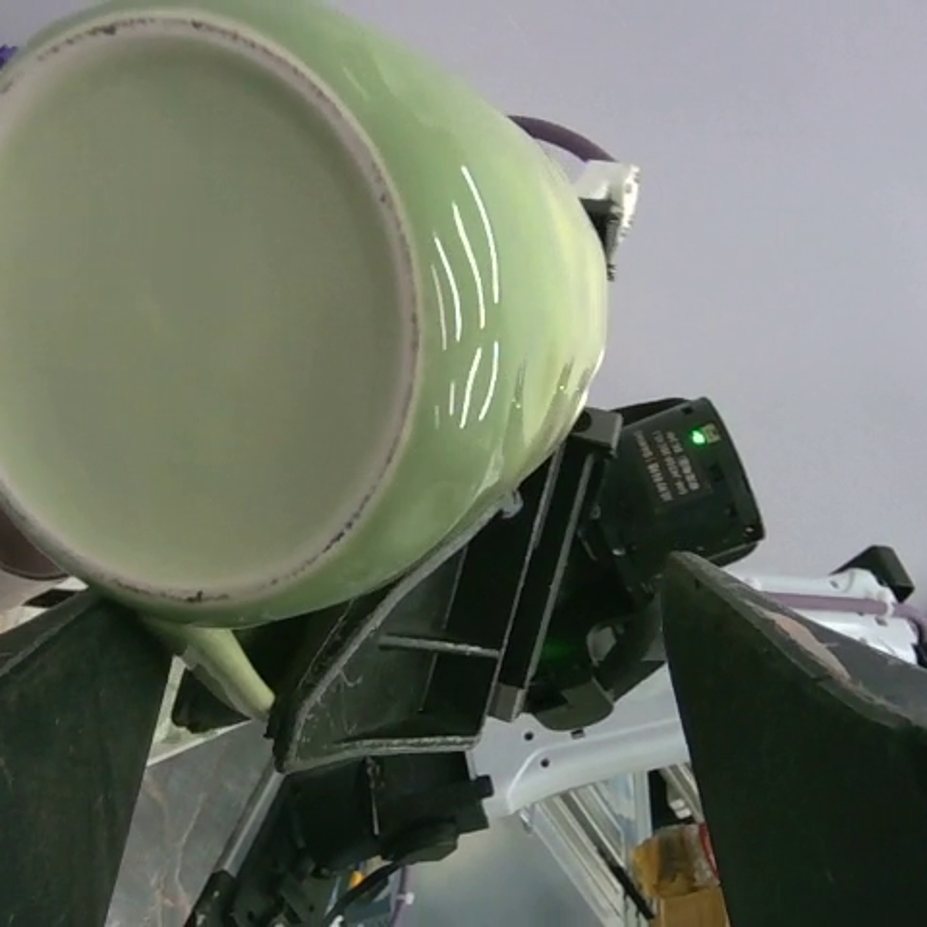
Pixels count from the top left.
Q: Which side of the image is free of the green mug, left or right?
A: right
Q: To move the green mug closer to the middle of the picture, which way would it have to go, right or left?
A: right
